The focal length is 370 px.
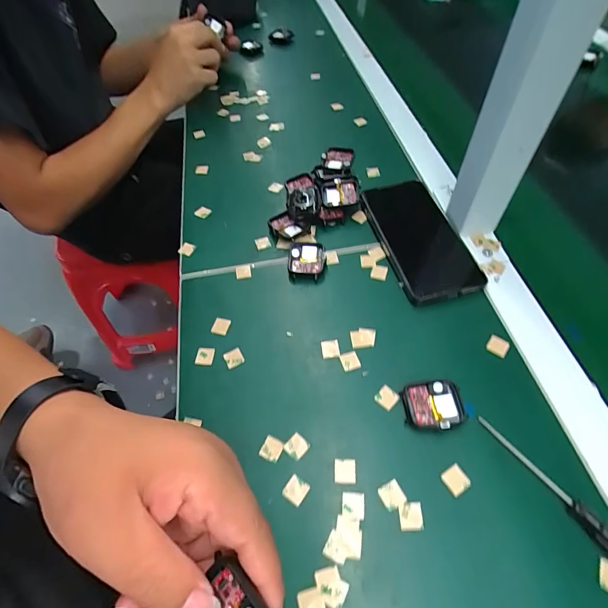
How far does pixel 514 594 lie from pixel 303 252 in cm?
31.4

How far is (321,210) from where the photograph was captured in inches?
16.42

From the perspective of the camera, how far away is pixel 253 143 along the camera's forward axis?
0.532 m

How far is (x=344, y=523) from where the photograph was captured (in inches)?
10.09

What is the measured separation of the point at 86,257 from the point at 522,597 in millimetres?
910

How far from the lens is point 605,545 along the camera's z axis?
0.235 m

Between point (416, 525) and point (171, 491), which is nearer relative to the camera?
point (171, 491)

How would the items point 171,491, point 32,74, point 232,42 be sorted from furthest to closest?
1. point 232,42
2. point 32,74
3. point 171,491

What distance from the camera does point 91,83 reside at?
68.3 cm

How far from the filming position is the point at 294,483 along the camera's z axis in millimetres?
273

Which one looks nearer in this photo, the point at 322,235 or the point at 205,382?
the point at 205,382

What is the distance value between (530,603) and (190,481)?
0.735 ft

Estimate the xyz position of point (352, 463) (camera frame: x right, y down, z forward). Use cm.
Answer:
(3.7, 12.0, 27.9)

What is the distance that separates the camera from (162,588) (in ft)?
0.510

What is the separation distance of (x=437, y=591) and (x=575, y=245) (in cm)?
57.0

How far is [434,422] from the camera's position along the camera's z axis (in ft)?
0.935

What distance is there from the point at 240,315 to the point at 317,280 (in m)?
0.085

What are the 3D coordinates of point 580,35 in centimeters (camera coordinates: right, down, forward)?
(18.8, -18.3, 25.2)

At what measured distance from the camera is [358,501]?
264mm

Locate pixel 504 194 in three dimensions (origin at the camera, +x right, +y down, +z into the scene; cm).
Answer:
(19.8, -10.8, 36.6)

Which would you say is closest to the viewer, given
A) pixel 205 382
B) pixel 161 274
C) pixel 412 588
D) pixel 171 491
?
pixel 171 491

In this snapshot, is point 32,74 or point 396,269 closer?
point 396,269

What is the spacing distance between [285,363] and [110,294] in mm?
1127
